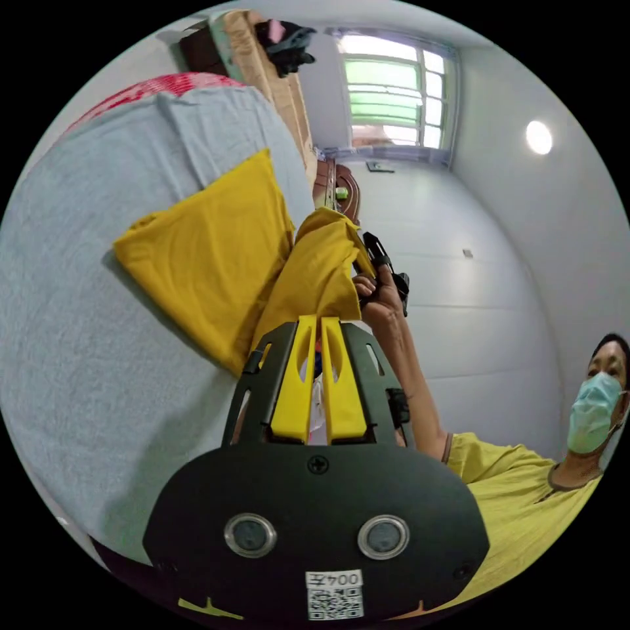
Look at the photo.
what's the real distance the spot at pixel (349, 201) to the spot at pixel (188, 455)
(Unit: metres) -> 2.77
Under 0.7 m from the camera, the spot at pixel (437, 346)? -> No
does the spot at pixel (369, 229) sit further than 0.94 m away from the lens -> Yes
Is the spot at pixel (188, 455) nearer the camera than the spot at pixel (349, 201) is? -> Yes
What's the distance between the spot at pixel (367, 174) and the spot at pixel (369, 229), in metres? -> 1.67
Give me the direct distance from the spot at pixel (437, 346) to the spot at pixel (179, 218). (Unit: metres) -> 1.63
